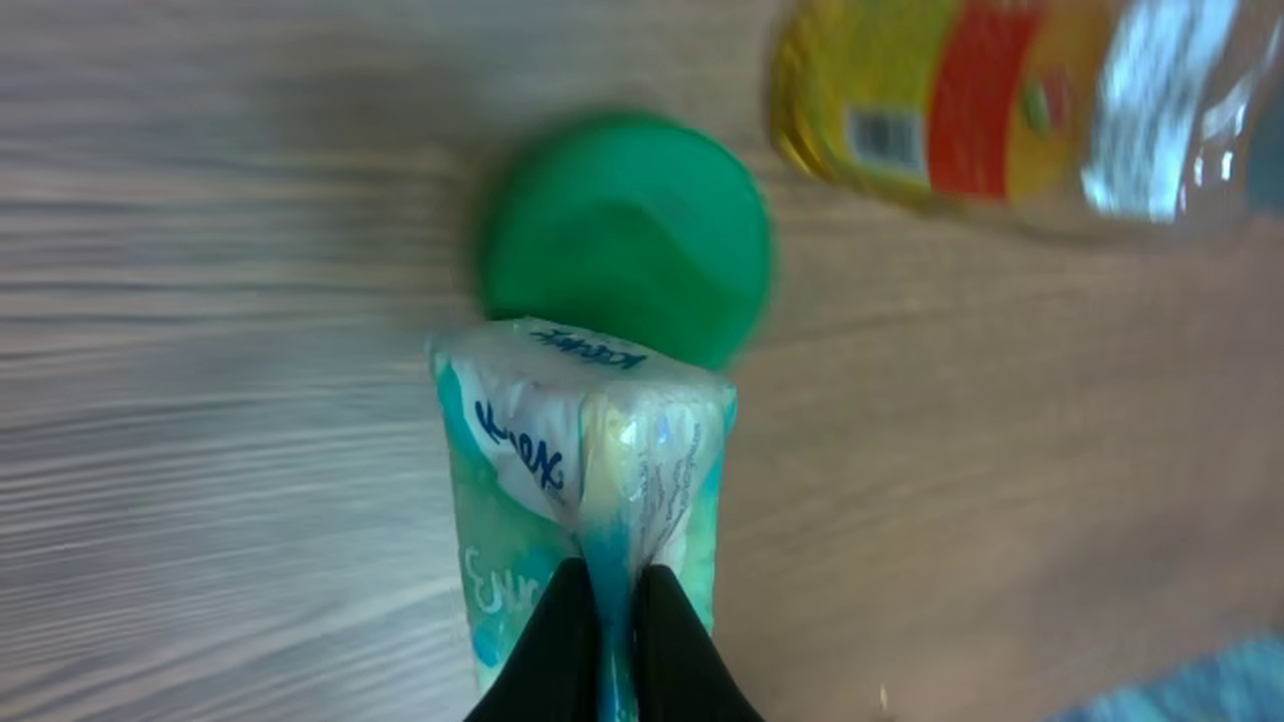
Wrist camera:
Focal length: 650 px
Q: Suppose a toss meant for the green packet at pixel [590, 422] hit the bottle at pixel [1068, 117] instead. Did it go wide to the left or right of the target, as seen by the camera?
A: right
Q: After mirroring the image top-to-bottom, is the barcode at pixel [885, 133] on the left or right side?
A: right
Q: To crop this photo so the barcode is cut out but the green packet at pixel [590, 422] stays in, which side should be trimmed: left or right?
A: right
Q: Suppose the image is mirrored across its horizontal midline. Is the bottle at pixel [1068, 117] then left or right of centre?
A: right
